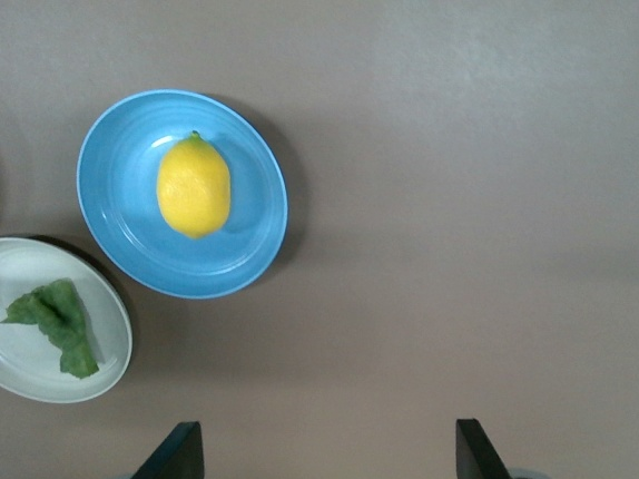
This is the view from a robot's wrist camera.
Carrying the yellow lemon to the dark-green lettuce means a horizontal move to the left in the frame.
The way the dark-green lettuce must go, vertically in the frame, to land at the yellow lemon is up.
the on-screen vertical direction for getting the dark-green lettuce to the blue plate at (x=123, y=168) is up
